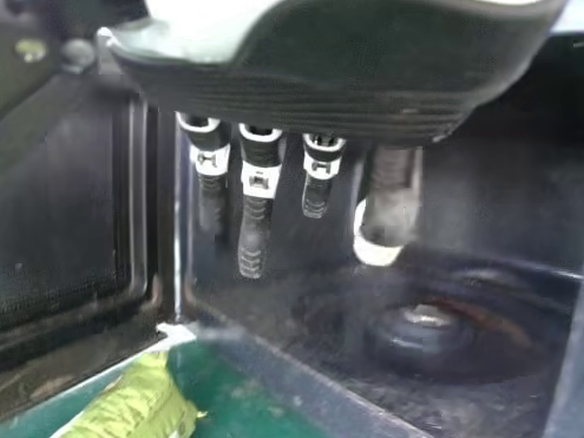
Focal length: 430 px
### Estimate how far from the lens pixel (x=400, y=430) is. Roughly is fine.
0.21 meters

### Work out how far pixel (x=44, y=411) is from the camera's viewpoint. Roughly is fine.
0.25 meters

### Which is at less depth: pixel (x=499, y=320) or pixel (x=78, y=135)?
pixel (x=78, y=135)

